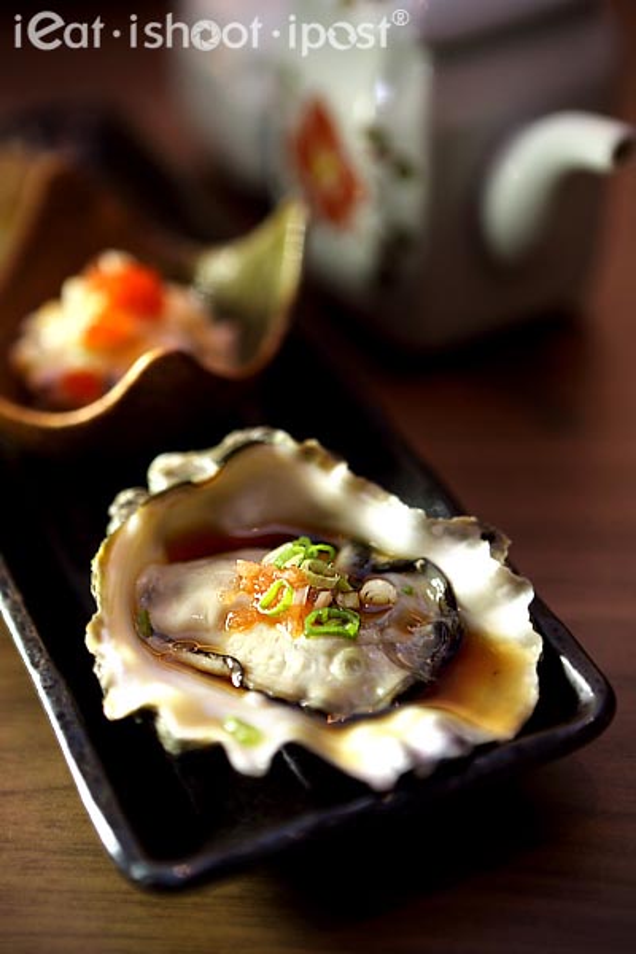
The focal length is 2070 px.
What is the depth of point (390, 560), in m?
0.44
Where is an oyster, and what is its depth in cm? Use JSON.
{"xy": [307, 616], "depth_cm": 41.9}
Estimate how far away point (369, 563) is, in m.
0.44
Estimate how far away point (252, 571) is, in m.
0.43
